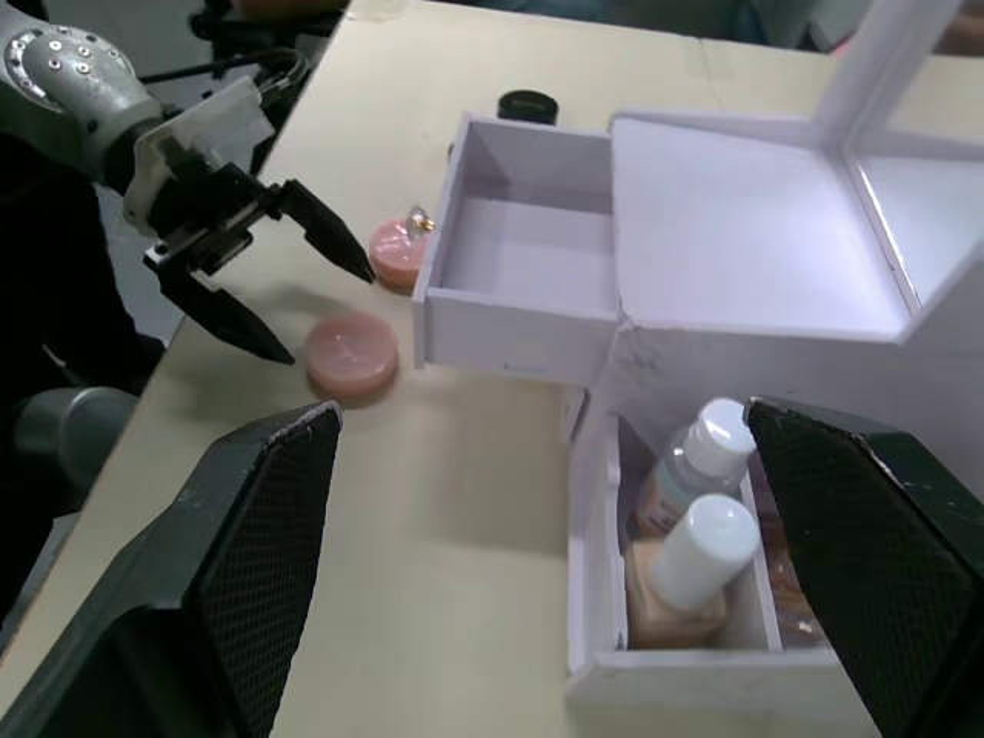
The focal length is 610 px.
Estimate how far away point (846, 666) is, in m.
0.076
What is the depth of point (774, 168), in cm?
30.2
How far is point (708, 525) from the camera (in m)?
0.195
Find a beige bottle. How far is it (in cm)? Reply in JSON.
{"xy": [678, 575], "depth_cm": 20.5}
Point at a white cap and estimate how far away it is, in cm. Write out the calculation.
Pixel: (712, 545)
Edges: (672, 530), (733, 576)
Span in pixels = √((733 - 672)² + (576 - 530)²) = 76 px
True span ≈ 2.4 cm
Depth = focal length · true span / span in pixels = 610 · 2.4 / 76 = 19.3 cm
